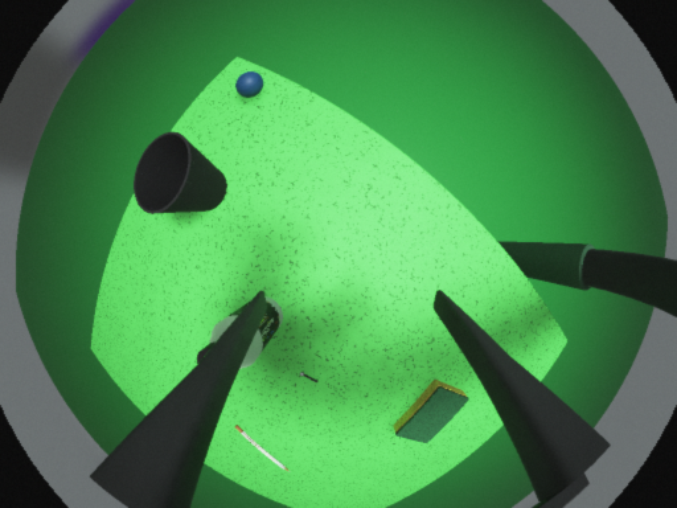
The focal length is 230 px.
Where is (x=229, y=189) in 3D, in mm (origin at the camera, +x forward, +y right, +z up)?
(269, -142, 84)

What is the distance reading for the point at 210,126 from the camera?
0.264 meters

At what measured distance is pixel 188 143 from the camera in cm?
16.7

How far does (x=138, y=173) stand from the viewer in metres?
0.171

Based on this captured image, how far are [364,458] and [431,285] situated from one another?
33.1 cm

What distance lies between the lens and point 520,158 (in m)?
0.898

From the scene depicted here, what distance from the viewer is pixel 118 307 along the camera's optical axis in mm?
283

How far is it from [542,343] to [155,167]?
641 millimetres

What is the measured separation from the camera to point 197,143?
26.6 centimetres

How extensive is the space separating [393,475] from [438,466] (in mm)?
95

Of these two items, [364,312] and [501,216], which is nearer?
[364,312]

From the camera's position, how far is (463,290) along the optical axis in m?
0.274

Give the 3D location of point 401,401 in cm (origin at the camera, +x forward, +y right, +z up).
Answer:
(28.4, 9.3, -21.8)

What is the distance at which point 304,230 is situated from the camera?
0.272m

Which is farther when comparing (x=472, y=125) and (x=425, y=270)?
(x=472, y=125)

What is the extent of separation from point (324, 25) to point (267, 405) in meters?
1.653
